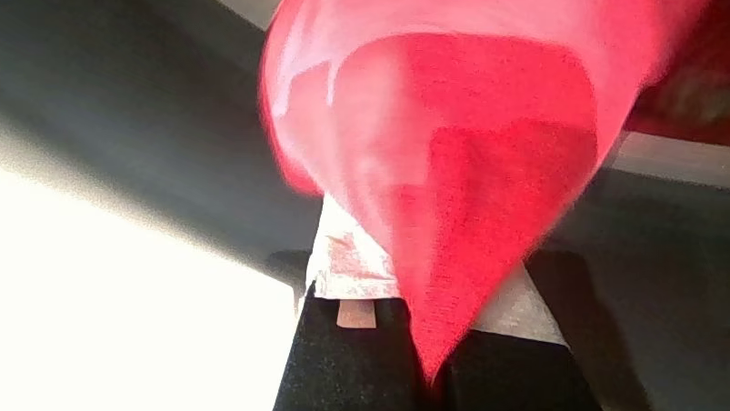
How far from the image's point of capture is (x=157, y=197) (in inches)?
8.84

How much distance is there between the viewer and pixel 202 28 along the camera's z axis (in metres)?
0.216

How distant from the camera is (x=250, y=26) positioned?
222 millimetres

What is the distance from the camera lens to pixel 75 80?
20.3cm

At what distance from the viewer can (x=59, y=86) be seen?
0.665ft

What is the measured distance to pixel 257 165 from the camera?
0.222 metres

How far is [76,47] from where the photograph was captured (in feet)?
0.658

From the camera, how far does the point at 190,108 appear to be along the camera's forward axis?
0.708 ft

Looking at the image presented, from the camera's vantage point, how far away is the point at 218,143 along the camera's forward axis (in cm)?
21.9
